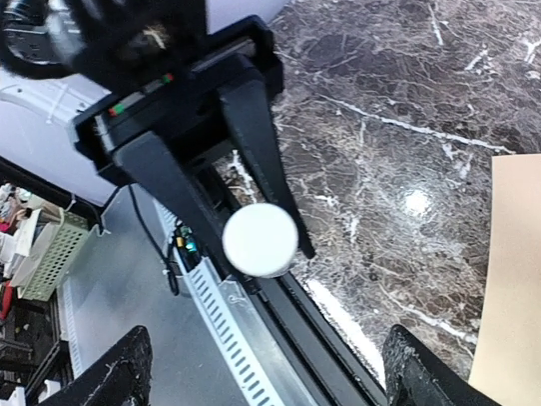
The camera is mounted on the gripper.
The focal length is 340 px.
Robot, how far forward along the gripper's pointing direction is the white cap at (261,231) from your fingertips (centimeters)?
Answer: ~2.5 cm
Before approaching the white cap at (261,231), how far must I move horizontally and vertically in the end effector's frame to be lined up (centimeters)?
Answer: 0.2 cm to the left / 2.5 cm up
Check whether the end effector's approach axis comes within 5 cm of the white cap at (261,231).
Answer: yes
